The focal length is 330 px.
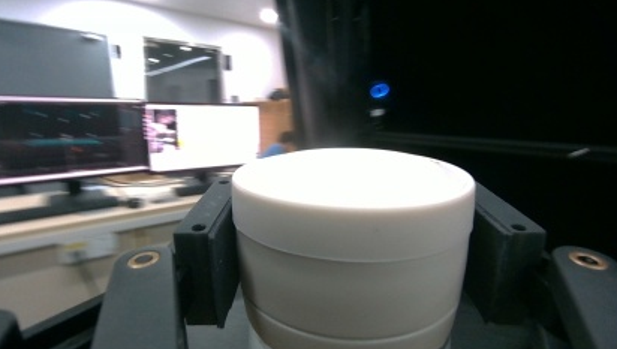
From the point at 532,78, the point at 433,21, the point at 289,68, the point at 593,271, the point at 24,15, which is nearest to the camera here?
the point at 593,271

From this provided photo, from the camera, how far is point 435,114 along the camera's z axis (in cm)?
128.1

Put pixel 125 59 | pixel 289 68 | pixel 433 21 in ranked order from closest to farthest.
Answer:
pixel 433 21 → pixel 289 68 → pixel 125 59

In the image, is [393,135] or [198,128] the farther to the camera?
[198,128]

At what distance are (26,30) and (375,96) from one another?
242.1 centimetres

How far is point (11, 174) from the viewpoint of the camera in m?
1.231

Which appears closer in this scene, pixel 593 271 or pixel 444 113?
pixel 593 271

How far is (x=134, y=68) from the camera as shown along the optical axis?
8.884 feet

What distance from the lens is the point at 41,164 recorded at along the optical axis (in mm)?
1285

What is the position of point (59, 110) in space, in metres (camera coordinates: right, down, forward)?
(-1.004, -0.260, 1.307)

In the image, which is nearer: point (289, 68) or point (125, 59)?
point (289, 68)

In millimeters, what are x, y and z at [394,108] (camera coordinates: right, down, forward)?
(376, -288, 1421)

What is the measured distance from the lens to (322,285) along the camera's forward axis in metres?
0.063

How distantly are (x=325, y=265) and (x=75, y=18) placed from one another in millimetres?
3189

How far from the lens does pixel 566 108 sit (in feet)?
3.061

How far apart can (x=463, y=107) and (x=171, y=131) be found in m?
1.289

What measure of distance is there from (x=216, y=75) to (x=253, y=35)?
633mm

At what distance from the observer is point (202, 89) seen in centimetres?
312.1

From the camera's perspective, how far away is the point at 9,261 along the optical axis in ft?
3.424

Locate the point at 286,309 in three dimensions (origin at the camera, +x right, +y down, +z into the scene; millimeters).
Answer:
(-5, 28, 68)

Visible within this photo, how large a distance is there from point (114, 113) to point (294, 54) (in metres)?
0.836

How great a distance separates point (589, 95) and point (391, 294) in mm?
1141

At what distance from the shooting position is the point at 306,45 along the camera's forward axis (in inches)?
55.74
